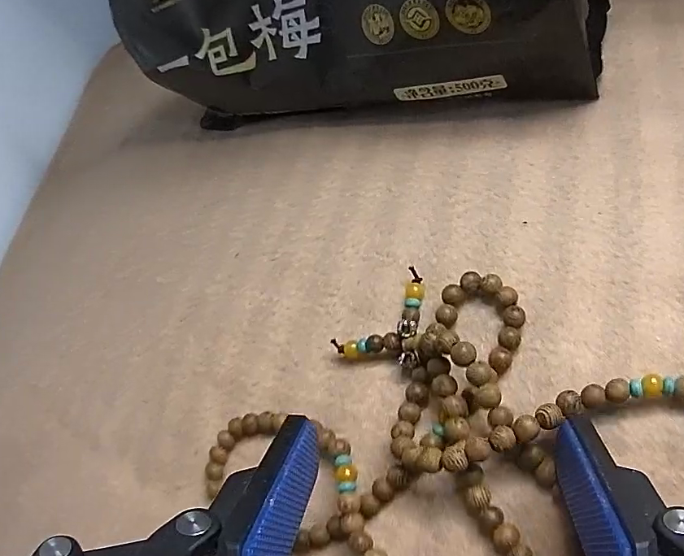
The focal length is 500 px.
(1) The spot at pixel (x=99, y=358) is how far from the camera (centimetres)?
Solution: 23.8 centimetres.
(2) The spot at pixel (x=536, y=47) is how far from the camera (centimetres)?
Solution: 15.0 centimetres.
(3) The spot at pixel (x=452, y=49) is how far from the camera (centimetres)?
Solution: 16.7 centimetres.
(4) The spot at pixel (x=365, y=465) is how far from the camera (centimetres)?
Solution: 14.1 centimetres.
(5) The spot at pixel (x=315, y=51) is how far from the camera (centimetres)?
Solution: 20.0 centimetres.
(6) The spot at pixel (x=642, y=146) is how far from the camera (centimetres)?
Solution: 14.3 centimetres.
